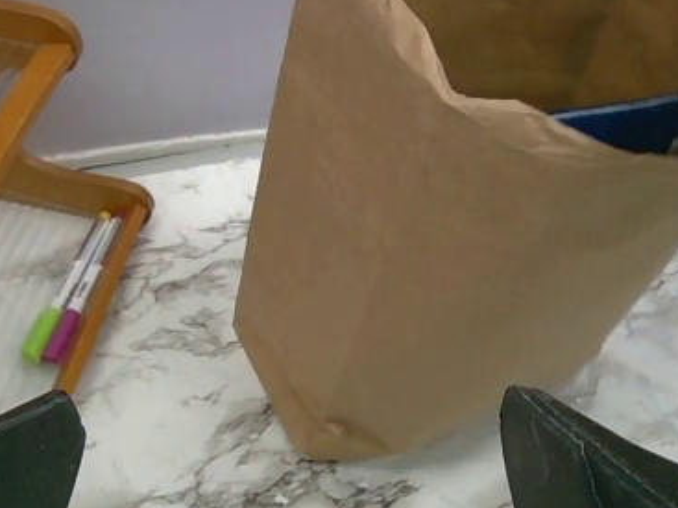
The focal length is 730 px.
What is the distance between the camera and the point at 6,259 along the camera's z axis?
0.530 meters

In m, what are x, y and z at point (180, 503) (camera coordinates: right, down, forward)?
(-0.099, 0.154, 0.436)

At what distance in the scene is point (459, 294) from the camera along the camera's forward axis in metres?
0.303

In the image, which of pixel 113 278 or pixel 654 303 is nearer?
pixel 113 278

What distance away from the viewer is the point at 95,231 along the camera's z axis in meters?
0.542

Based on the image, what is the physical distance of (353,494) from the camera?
45.8 cm

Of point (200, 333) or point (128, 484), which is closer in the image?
point (128, 484)

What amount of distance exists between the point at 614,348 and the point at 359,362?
295 mm

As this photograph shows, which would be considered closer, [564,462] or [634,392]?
[564,462]

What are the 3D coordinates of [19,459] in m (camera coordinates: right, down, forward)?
(-0.052, 0.033, 0.113)

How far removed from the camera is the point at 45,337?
47.4 centimetres

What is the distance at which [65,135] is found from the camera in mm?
605

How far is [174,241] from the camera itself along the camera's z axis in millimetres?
572

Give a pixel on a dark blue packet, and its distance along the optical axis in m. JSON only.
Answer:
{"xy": [645, 119], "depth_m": 0.284}

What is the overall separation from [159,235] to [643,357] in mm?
395

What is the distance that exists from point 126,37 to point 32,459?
50.0 cm

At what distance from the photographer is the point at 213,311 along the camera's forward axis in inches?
21.00

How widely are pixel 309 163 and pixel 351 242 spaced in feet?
0.139
